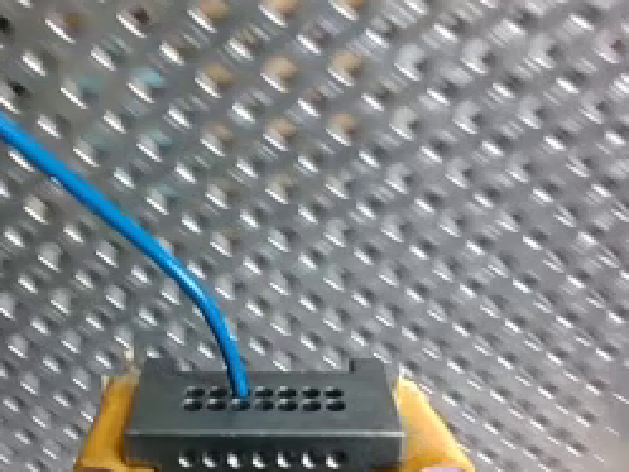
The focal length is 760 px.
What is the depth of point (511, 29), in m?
0.23
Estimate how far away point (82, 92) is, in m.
0.23
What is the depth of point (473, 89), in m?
0.24
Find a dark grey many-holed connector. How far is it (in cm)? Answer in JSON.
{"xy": [263, 415], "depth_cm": 11.4}
